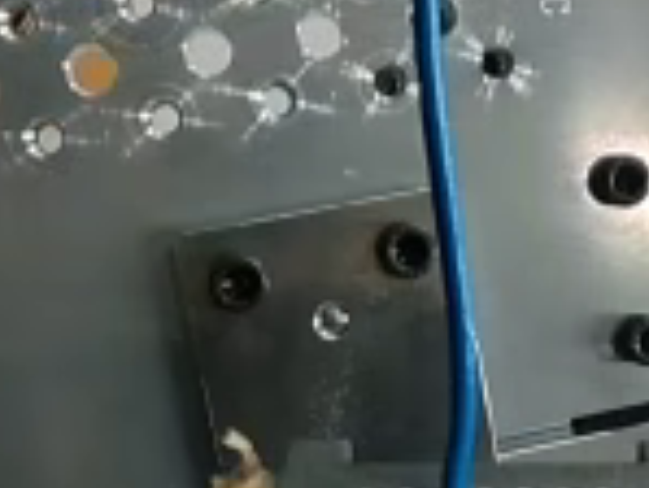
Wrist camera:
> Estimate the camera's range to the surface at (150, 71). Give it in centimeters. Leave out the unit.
23.6
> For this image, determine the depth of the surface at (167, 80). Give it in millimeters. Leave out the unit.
236
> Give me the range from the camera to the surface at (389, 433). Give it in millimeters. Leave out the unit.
237
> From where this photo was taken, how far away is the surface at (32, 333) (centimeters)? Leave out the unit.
23.7
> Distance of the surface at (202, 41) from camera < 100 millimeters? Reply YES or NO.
NO.
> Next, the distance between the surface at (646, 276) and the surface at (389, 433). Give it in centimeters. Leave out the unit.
5.7
